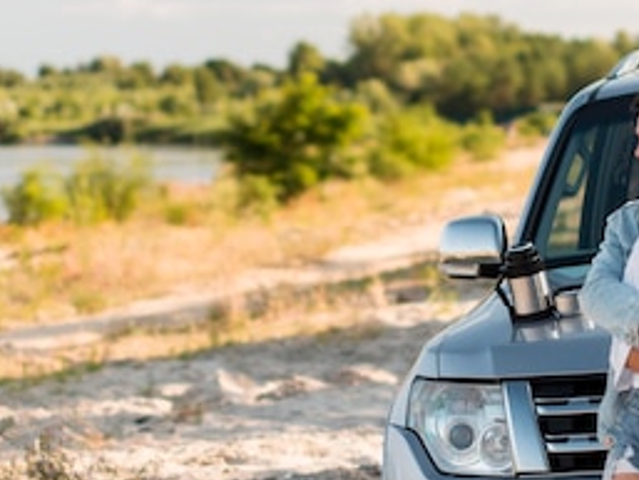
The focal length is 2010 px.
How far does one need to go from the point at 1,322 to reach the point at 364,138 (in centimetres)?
2815

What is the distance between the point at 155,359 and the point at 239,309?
10.5 feet

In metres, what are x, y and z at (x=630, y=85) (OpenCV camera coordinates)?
(1.00, -0.50, 6.63)

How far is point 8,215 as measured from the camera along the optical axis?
36.3m

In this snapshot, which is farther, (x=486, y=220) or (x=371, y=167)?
(x=371, y=167)

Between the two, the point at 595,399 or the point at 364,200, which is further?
the point at 364,200

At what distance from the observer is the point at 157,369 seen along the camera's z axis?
583 inches

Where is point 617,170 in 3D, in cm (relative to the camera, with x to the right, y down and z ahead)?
(94, -22, 650)

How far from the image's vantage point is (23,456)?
10.8 metres

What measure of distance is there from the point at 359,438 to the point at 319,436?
262mm

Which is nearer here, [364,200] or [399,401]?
[399,401]

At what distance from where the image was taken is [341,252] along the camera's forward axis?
93.1 ft

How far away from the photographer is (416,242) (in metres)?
29.9

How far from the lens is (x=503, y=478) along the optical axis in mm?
5049

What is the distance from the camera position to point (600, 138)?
6.63 m

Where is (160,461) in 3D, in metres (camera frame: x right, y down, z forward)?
(-0.83, 1.16, 10.52)

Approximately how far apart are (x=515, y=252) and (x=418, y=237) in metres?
25.4

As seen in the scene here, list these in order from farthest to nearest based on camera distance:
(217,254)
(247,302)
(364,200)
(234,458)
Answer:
1. (364,200)
2. (217,254)
3. (247,302)
4. (234,458)

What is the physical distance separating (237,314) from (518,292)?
1257 centimetres

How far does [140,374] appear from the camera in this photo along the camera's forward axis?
1459 cm

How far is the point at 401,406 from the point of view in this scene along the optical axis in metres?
5.40

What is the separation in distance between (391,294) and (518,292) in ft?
45.9

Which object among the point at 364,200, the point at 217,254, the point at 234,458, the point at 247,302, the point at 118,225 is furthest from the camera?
the point at 364,200
